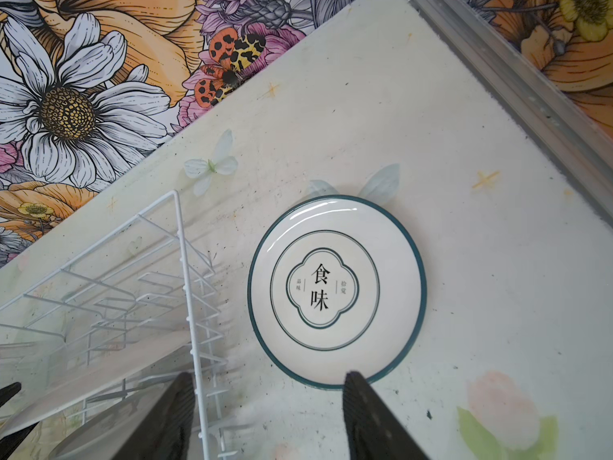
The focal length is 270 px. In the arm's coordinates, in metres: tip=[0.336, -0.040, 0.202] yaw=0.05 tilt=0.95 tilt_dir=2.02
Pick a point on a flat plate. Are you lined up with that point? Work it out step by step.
Flat plate: at (336, 289)
Spot straight below the gripper: (362, 362)
Offset right in the image ~ -0.019 m
Offset up in the image ~ 0.062 m
Image right, in the arm's axes = (cos(yaw), sin(yaw)) = (cos(0.05), sin(0.05)) = (0.999, 0.050)
Image up, in the arm's axes = (-sin(yaw), cos(yaw)) = (-0.050, 0.999)
Move = offset right * image right + offset up * image up = -0.019 * (0.999, 0.050) + 0.062 * (-0.050, 0.999) = (-0.022, 0.061) m
Target = tip + move = (0.336, -0.040) + (-0.022, 0.061) = (0.314, 0.021) m
Length of the move = sqrt((-0.022)**2 + 0.061**2) = 0.065 m
Lined up (within 0.02 m)? 0.065 >= 0.02, so no
